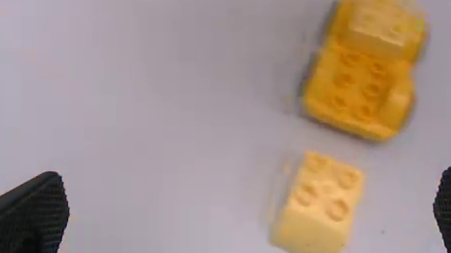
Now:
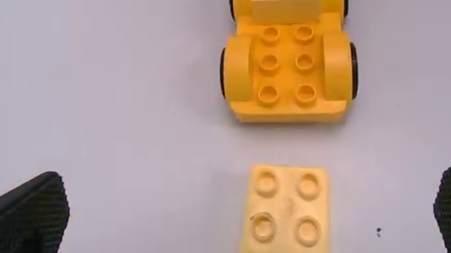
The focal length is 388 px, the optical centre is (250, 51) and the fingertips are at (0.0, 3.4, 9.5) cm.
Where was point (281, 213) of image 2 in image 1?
[322, 190]
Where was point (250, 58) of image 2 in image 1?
[333, 71]
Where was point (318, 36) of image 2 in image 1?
[389, 74]
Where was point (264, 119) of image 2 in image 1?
[327, 120]
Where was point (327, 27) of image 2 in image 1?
[399, 70]
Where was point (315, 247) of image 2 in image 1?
[339, 222]
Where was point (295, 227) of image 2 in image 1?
[329, 203]
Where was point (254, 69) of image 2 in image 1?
[332, 80]
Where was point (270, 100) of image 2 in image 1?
[339, 108]
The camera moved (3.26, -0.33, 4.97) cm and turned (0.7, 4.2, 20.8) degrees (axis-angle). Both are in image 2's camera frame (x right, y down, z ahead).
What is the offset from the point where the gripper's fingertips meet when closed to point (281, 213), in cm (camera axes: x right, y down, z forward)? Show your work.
Match in image 1: (322, 190)
Lens distortion: small
Without the rotation = (322, 190) rotated by (-0.7, -4.2, -20.8) degrees = (339, 164)
Disparity in x = 339 - 281 = 58 px
Pixels from centre = 339 - 250 = 89 px
Depth = (focal length * move right - pixels from centre * move ahead) / disparity = (388 * 3.26 - 89 * 4.97) / 58 = (1264.88 - 442.33) / 58 = 822.55 / 58 = 14.2 cm
Right of the camera = (x - centre x) * depth / focal length = (281 - 250) * 14.2 / 388 = 1.1 cm
Down from the camera = (y - centre y) * depth / focal length = (213 - 51) * 14.2 / 388 = 5.9 cm
From the fingertips = (right, down, depth) - fingertips = (1.1, 5.9, 14.2) - (0.0, 3.4, 9.5) = (1.1, 2.5, 4.7) cm
Between the fingers? no
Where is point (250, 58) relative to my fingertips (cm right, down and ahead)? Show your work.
Match in image 1: (333, 71)
Lens distortion: small
Without the rotation = (333, 71) rotated by (-0.7, -4.2, -20.8) degrees = (307, 50)
Disparity in x = 307 - 250 = 57 px
Pixels from centre = 307 - 250 = 57 px
Depth = (focal length * move right - pixels from centre * move ahead) / disparity = (388 * 3.26 - 57 * 4.97) / 57 = (1264.88 - 283.29) / 57 = 981.59 / 57 = 17.2 cm
Right of the camera = (x - centre x) * depth / focal length = (250 - 250) * 17.2 / 388 = 0.0 cm
Down from the camera = (y - centre y) * depth / focal length = (58 - 51) * 17.2 / 388 = 0.3 cm
From the fingertips = (right, down, depth) - fingertips = (0.0, 0.3, 17.2) - (0.0, 3.4, 9.5) = (0.0, -3.1, 7.7) cm
Between the fingers? no
